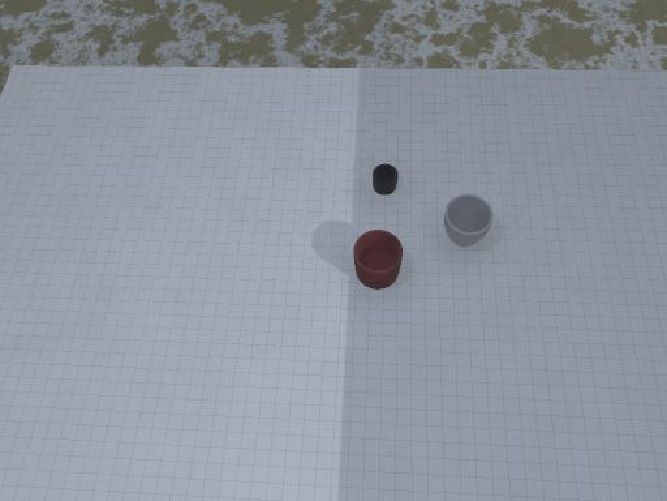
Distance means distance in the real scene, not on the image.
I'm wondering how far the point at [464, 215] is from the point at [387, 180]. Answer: about 114 mm
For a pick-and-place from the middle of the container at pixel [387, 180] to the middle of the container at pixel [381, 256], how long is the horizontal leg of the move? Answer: about 127 mm
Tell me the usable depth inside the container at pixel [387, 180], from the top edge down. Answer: about 21 mm
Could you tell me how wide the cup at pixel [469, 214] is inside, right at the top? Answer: about 51 mm
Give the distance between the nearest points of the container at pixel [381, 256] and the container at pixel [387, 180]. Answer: about 81 mm
